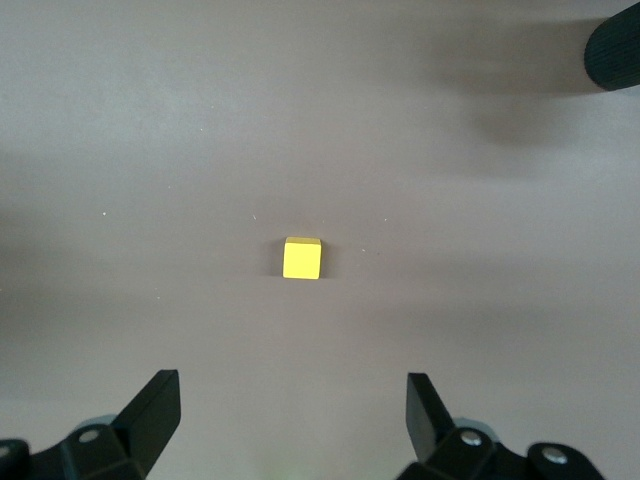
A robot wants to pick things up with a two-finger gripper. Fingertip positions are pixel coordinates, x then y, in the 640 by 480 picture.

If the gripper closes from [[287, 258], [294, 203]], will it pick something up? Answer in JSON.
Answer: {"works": false, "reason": "finger_hits_object"}

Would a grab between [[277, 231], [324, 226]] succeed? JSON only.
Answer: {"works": false, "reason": "slips"}

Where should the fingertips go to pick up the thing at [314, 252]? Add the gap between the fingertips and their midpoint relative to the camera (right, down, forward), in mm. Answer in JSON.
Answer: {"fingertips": [[278, 254], [327, 256]], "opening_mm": 70, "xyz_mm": [-28, 20, 561]}

